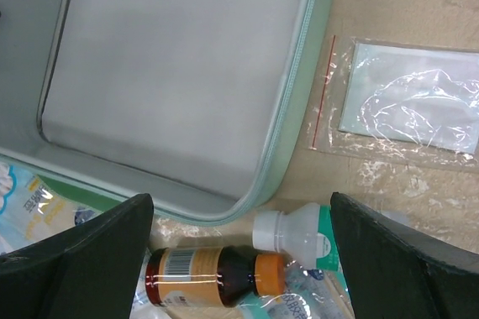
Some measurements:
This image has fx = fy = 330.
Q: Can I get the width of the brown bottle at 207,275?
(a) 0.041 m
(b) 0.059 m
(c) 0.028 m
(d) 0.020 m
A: a
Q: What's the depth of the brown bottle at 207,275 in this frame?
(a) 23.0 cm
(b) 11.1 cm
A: a
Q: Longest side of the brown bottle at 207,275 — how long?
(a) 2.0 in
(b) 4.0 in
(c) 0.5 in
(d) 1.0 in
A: b
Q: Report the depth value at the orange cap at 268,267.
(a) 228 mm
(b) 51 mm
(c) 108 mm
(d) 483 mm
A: a
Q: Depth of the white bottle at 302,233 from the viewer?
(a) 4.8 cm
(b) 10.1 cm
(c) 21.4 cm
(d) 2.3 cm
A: c
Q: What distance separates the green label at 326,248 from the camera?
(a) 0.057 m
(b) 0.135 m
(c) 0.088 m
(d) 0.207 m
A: d
